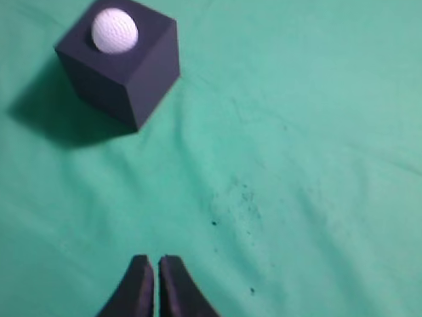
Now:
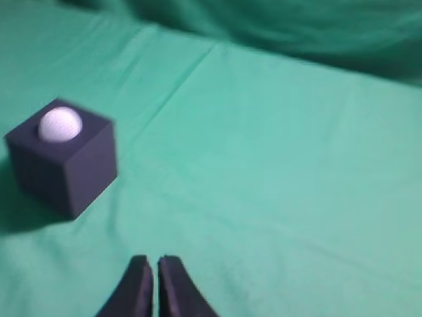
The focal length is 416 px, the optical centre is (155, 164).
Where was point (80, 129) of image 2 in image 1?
[139, 35]
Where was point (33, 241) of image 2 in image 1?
[99, 157]
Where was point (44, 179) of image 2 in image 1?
[104, 93]
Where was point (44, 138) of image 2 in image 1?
[99, 47]
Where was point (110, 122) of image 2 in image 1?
[171, 21]
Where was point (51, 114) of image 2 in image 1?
[102, 18]
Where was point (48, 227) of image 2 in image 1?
[112, 141]
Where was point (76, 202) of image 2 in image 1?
[139, 116]
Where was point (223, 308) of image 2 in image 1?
[298, 233]
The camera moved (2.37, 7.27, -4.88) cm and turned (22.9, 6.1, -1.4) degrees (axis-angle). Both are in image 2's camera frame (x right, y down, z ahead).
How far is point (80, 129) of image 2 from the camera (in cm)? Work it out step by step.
Same point in image 1: (139, 35)
Lens distortion: small
Corrected for the turn = (139, 35) rotated by (-22.9, -6.1, 1.4) degrees = (96, 204)
Disparity in y = 204 - 129 = 75 px
Pixels from centre = 204 - 164 = 40 px
Depth = (focal length × move down - pixels from centre × move ahead) / disparity = (416 × 7.27 - 40 × (-4.88)) / 75 = (3024.32 - (-195.2)) / 75 = 3219.52 / 75 = 42.9 cm
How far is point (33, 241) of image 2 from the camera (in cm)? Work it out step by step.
Same point in image 1: (99, 157)
Lens distortion: small
Corrected for the turn = (99, 157) rotated by (-22.9, -6.1, 1.4) degrees = (44, 331)
Disparity in y = 331 - 241 = 90 px
Pixels from centre = 331 - 164 = 167 px
Depth = (focal length × move down - pixels from centre × move ahead) / disparity = (416 × 7.27 - 167 × (-4.88)) / 90 = (3024.32 - (-814.96)) / 90 = 3839.28 / 90 = 42.7 cm
